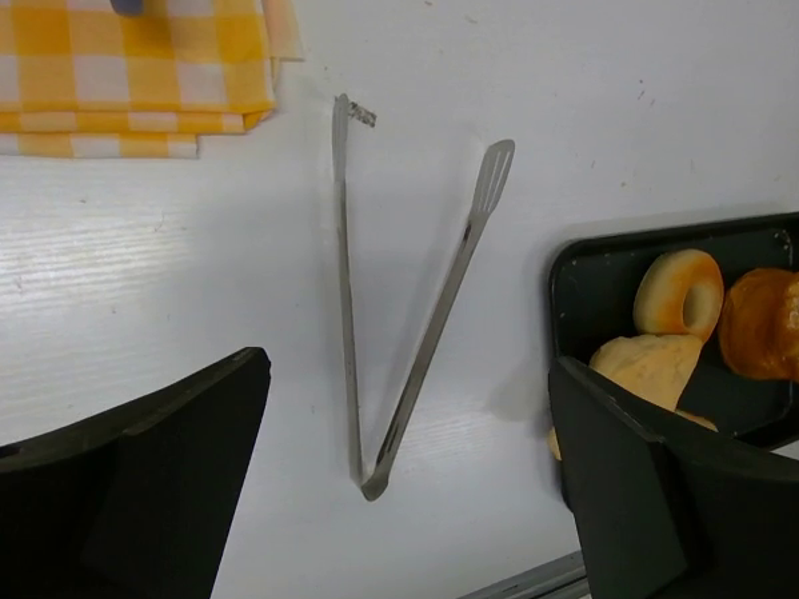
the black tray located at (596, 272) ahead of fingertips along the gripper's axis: 22.5 cm
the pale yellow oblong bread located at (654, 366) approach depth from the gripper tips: 14.2 cm
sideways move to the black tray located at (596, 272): Right by 15.0 cm
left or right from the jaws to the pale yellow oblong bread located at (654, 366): Right
